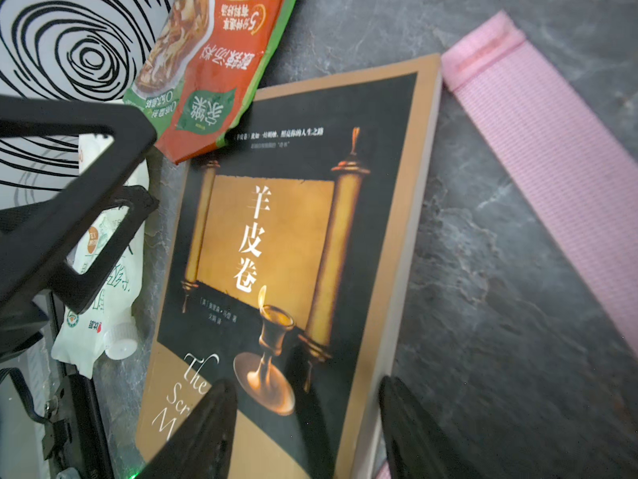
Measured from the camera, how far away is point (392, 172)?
9.7 cm

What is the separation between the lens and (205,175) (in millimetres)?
157

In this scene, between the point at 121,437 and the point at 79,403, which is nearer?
the point at 121,437

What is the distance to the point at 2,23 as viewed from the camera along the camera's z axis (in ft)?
0.711

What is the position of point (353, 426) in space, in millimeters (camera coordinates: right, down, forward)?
(11, 58, 90)

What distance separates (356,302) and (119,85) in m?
0.359

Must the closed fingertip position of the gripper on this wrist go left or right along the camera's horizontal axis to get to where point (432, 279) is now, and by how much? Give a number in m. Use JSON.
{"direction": "right", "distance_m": 0.048}

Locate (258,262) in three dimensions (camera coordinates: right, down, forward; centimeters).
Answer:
(-2.9, 1.0, 12.6)

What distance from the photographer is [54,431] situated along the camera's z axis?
0.216 meters

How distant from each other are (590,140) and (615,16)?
36 millimetres

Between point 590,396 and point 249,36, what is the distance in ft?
0.653

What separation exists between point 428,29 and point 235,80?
0.323ft

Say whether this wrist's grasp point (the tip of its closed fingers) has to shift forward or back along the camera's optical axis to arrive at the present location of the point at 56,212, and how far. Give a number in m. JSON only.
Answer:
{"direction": "back", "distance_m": 0.017}

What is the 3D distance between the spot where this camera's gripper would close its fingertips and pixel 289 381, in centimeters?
1.5

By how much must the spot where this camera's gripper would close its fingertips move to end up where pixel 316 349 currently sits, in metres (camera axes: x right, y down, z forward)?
(0.005, -0.011, 0.008)

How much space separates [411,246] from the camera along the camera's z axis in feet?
0.330

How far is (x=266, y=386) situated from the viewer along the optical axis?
0.371ft

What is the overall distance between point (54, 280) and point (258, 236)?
0.399 ft

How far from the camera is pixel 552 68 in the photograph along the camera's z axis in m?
0.092

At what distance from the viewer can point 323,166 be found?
11.3 centimetres

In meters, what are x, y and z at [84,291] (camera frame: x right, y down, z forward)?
(-0.136, 0.028, 0.148)

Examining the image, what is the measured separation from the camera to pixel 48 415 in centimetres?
24.4

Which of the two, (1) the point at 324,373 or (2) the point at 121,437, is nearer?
(1) the point at 324,373

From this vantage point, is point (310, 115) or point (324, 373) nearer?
point (324, 373)

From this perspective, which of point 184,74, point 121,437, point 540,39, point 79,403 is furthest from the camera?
point 79,403

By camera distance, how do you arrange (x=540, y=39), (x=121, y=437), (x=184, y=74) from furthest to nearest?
(x=121, y=437) > (x=184, y=74) > (x=540, y=39)

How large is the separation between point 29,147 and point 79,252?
0.136 meters
